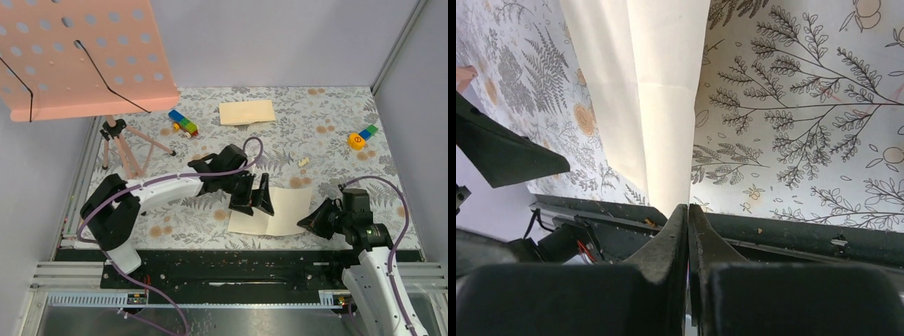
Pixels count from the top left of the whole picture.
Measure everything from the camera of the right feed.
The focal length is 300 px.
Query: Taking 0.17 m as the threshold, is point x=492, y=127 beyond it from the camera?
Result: Yes
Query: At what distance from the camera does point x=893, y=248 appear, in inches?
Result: 6.6 in
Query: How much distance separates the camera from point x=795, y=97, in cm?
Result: 16.6 cm
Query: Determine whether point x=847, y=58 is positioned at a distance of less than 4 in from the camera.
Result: No
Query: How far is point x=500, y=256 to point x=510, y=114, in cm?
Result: 48.2 cm
